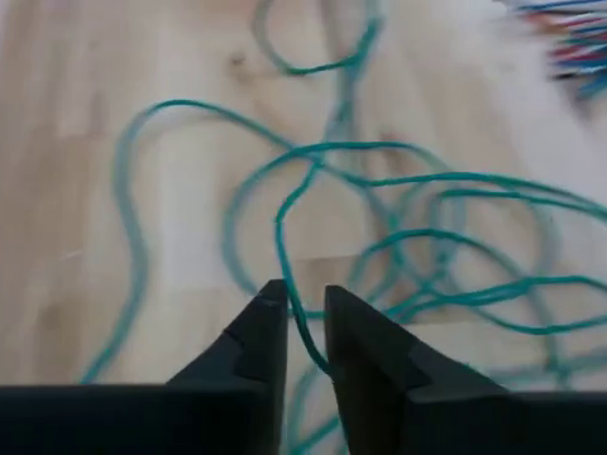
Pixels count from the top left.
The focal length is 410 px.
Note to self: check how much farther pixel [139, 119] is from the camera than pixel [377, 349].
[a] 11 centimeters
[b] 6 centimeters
[a] 11 centimeters
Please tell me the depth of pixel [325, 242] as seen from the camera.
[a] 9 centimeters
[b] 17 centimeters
[b] 17 centimeters
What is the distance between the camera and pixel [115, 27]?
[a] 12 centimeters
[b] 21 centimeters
[b] 21 centimeters
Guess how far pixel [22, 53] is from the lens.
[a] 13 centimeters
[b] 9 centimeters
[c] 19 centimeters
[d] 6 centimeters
[c] 19 centimeters
